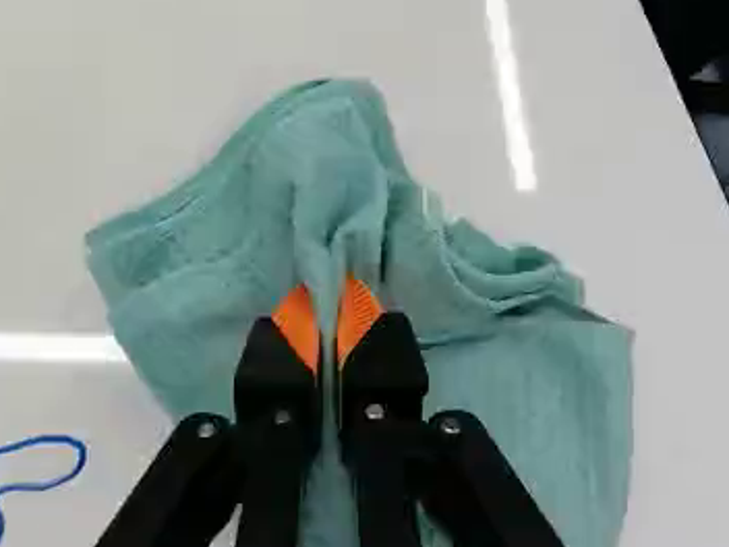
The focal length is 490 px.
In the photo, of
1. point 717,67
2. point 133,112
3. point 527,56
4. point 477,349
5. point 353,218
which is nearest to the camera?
point 353,218

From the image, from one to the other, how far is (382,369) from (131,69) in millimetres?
231

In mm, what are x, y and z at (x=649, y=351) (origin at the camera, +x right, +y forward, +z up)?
(128, 240, -34)

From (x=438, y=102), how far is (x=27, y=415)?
0.814ft

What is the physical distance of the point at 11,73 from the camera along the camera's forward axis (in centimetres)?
24.7

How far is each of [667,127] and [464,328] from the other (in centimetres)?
18.9

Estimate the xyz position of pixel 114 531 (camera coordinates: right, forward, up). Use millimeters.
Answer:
(-51, 102, -52)

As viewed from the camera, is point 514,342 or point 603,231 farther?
point 603,231

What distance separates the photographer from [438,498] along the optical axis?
13.0 cm

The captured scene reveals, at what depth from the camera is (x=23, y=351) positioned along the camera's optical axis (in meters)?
0.203

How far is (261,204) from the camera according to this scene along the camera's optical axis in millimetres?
188

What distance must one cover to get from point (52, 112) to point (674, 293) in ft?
1.073

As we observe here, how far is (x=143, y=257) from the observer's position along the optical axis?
0.203 meters

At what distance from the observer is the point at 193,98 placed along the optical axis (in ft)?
0.841

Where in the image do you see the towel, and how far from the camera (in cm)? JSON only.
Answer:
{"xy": [531, 394], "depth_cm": 21.0}

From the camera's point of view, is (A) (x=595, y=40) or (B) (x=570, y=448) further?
(A) (x=595, y=40)

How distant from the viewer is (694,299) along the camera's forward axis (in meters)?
0.252

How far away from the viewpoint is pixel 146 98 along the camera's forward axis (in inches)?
9.95
